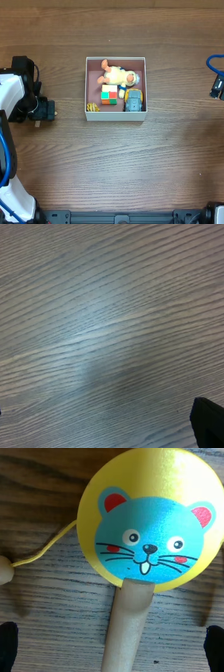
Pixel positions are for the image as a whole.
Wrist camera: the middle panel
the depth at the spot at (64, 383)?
About 28.5 cm
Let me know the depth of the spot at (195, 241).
About 30.0 cm
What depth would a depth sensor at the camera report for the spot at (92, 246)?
About 29.5 cm
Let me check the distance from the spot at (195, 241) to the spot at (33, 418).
About 34.4 cm
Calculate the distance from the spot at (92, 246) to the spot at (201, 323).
About 19.1 cm
